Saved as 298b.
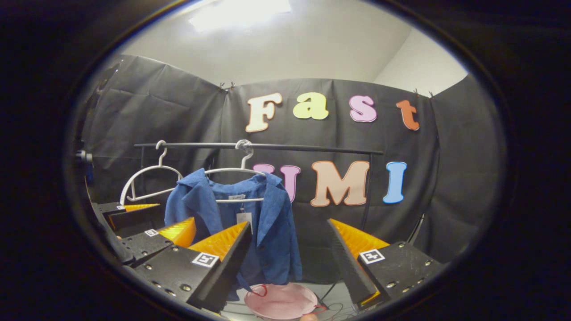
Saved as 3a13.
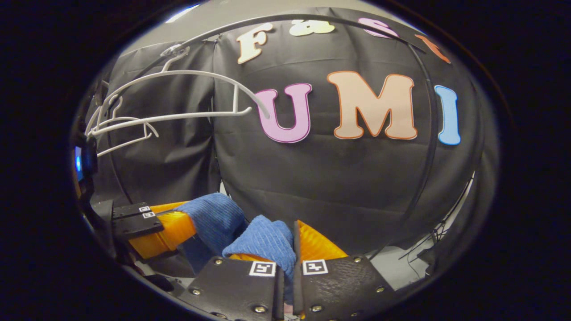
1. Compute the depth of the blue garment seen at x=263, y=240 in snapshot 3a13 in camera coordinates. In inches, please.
I'd say 3.6 inches.
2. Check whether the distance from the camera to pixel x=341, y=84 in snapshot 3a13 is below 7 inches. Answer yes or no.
No
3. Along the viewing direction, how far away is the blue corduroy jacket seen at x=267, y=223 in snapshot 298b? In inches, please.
9.9 inches from the camera.
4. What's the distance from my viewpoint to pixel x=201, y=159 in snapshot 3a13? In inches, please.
It's roughly 27.5 inches from the lens.
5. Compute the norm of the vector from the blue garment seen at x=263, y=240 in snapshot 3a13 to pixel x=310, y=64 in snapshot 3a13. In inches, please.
That's roughly 25.5 inches.
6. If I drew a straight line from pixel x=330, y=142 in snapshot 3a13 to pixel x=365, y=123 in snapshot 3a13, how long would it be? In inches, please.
It comes to 6.5 inches.
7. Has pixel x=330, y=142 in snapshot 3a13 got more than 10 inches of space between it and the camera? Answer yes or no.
Yes
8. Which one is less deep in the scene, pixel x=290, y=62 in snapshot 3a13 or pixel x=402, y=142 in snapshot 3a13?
Pixel x=402, y=142 in snapshot 3a13 is the nearer one.
